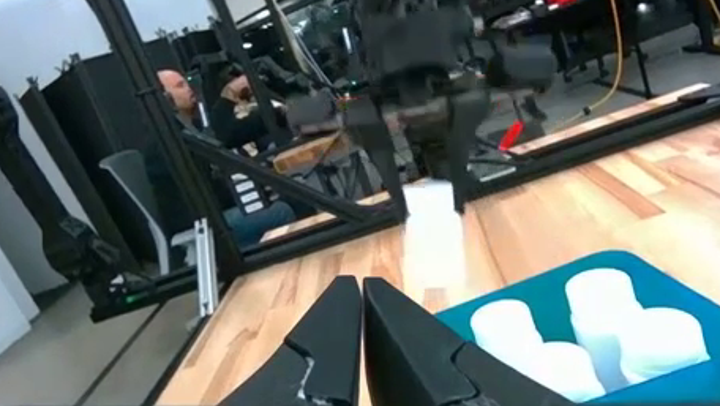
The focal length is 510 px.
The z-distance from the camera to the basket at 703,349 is 25cm.
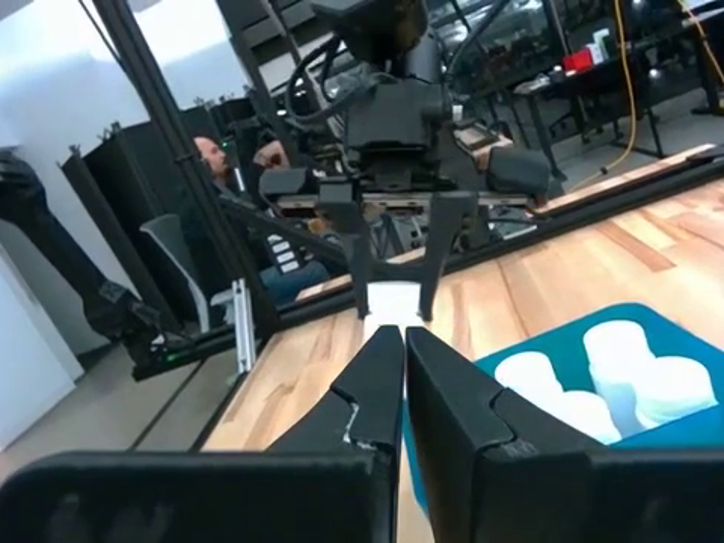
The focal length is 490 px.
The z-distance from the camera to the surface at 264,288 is 80cm.
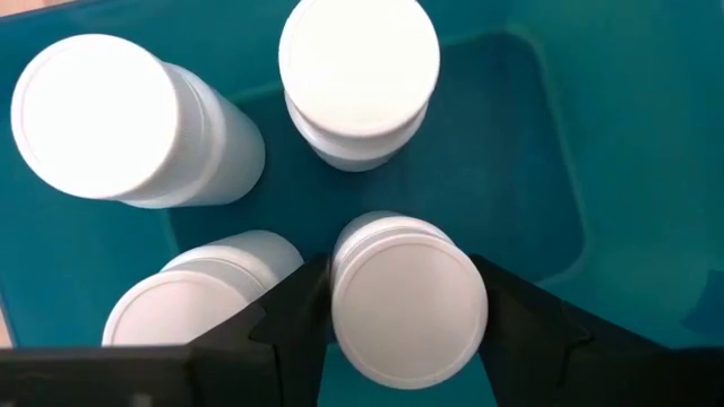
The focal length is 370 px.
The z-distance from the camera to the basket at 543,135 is 15cm.
